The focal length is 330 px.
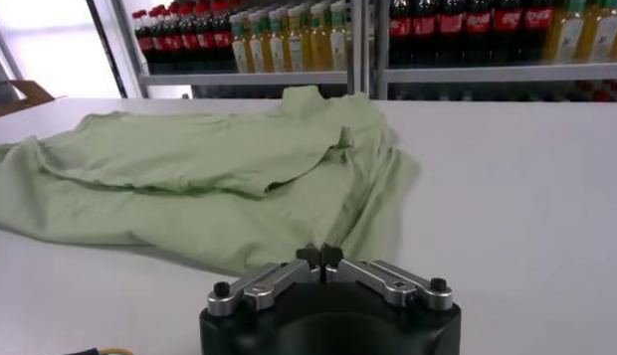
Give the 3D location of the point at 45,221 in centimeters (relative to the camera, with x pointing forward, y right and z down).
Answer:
(33.0, -26.5, 4.4)

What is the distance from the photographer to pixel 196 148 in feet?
1.41

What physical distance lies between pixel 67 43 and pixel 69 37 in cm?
5.7

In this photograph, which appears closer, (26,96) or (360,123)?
(360,123)

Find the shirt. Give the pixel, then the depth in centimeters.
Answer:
[209, 174], 35.1 centimeters

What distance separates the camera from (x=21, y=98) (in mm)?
2661

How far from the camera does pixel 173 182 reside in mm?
349

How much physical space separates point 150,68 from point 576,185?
1.46 meters

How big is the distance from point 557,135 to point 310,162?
296mm

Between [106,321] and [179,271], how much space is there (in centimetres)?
5.6

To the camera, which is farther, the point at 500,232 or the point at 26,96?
the point at 26,96

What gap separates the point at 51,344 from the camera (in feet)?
0.69

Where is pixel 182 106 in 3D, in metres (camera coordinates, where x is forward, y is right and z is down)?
(0.655, -0.249, -0.140)

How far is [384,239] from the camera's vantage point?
10.38 inches

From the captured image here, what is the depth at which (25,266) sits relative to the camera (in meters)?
0.28

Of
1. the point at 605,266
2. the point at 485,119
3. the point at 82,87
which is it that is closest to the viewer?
the point at 605,266

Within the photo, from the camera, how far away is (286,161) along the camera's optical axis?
0.37 metres

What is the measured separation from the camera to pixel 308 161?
1.208 feet
